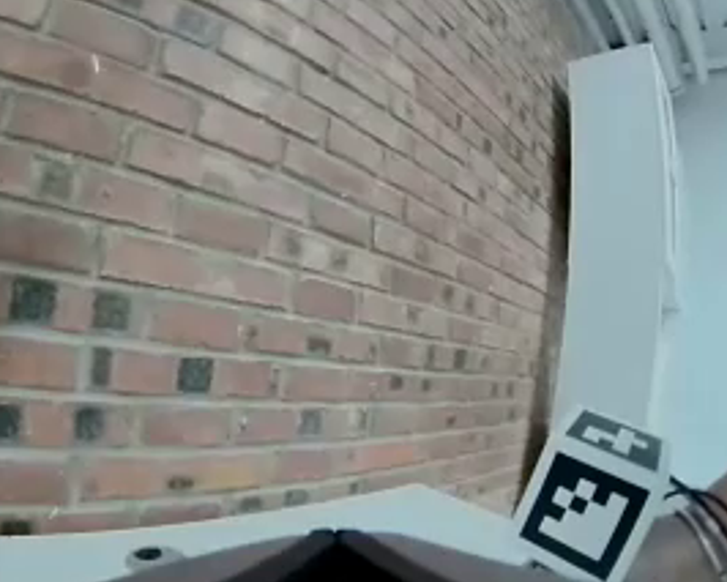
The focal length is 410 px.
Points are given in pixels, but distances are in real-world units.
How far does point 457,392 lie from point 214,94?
2.247ft

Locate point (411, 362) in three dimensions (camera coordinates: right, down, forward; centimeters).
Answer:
(8.5, 12.4, 71.4)

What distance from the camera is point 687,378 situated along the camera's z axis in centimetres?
174.5

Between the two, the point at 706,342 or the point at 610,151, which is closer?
the point at 610,151

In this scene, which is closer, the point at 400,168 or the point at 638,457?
the point at 638,457

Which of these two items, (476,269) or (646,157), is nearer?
(476,269)

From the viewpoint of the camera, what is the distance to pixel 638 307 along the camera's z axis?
3.151ft

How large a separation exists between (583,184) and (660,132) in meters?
0.257

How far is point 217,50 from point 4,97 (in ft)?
0.834

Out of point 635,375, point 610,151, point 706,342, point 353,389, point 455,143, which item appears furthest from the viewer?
point 706,342

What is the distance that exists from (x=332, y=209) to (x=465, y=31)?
24.60 inches

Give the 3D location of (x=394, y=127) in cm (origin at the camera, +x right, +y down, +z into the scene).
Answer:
(5.6, -28.1, 68.8)

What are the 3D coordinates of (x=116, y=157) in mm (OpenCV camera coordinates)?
(-257, -146, 383)

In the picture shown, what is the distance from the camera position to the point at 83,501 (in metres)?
0.342

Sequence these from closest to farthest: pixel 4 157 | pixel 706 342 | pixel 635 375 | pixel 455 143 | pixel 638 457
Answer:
pixel 638 457 < pixel 4 157 < pixel 455 143 < pixel 635 375 < pixel 706 342

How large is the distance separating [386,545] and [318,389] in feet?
1.592

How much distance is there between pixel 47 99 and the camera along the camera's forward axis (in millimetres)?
331

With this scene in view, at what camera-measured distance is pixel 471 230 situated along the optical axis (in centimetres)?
85.2

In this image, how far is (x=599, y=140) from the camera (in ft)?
3.642

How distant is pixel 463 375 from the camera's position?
835mm

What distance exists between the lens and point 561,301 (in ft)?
4.114

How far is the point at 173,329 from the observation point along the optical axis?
426mm

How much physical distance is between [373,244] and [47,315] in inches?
18.00
